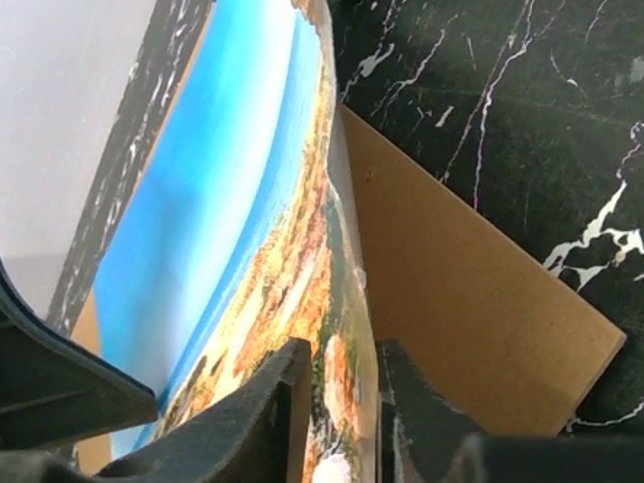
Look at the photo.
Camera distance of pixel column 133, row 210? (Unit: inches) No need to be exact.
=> 19 in
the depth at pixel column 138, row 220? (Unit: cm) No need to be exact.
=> 47 cm
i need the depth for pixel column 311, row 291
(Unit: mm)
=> 235 mm
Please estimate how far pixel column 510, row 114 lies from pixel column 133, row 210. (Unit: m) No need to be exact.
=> 0.36 m
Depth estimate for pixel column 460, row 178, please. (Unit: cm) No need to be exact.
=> 20 cm
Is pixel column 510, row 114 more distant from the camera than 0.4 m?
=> Nope
